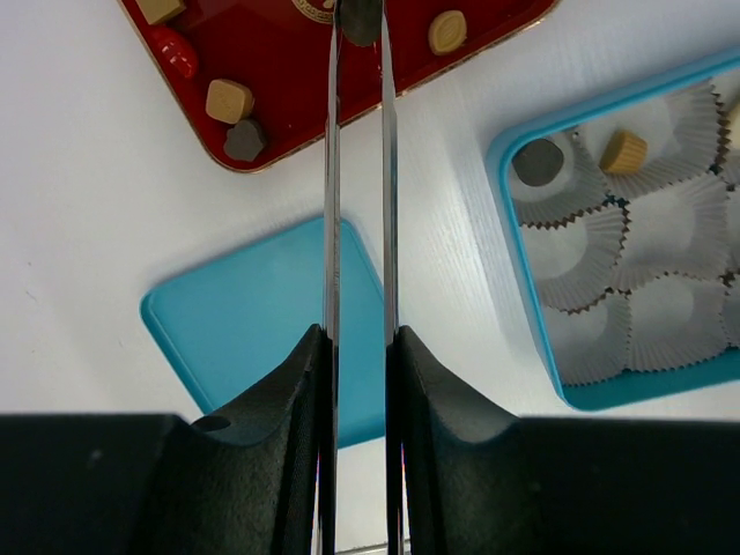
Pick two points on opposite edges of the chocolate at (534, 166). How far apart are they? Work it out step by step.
Actual span ≈ 2.7 cm
Edge pixels: (521, 180), (555, 146)
Apparent span = √((555 - 521)² + (180 - 146)²) = 48 px
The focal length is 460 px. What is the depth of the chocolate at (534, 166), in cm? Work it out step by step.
Depth = focal length × actual span / apparent span = 460 × 2.7 / 48 = 25.9 cm
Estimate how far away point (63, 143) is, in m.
0.321
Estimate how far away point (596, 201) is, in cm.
27.1
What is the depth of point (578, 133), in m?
0.262
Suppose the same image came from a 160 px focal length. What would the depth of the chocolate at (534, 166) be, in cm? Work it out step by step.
Depth = focal length × actual span / apparent span = 160 × 2.7 / 48 = 9.0 cm
